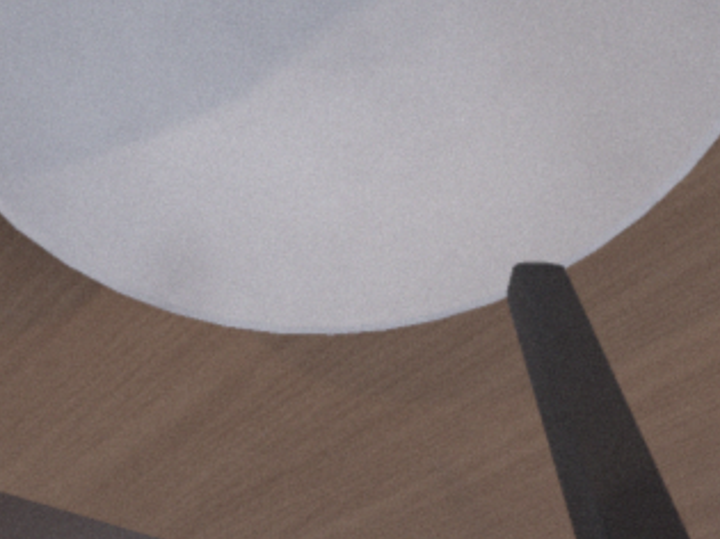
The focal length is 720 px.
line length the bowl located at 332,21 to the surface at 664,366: 22.7 cm
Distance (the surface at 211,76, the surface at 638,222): 15.8 cm
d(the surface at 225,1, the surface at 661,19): 10.3 cm
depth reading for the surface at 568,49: 18.1 cm
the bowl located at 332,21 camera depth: 18.3 cm
